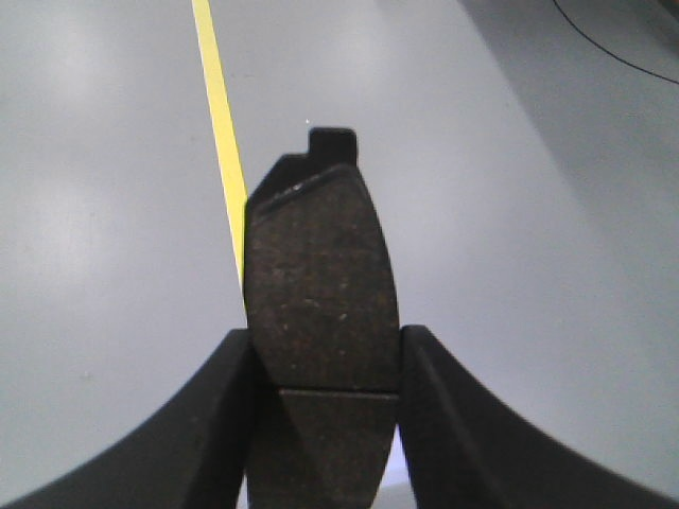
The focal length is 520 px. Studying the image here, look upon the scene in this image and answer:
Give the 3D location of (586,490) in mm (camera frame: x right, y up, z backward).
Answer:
(30, -30, -61)

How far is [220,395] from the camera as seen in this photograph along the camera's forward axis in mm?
86

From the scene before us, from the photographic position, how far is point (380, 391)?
0.109 meters

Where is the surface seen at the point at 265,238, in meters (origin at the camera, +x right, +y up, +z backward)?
(-0.012, -0.001, -0.107)

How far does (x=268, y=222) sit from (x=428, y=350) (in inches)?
1.61

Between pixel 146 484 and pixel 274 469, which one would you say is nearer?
pixel 146 484

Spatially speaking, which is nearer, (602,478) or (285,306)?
(602,478)

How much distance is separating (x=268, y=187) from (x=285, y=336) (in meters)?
0.031

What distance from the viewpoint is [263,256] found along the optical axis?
0.106m

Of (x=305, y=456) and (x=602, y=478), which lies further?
(x=305, y=456)

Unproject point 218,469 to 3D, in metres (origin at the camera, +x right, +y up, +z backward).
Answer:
(-0.016, -0.035, -0.078)

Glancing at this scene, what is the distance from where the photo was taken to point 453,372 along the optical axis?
0.095m

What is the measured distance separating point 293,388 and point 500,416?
0.143 ft

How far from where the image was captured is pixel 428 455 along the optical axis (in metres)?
0.094

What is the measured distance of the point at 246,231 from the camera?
10.9 centimetres

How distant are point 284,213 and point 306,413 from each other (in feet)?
0.137

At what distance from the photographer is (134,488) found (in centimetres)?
6.2

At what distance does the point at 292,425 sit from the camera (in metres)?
0.110

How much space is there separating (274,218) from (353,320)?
0.087 feet

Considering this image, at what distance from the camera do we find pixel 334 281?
0.345 ft
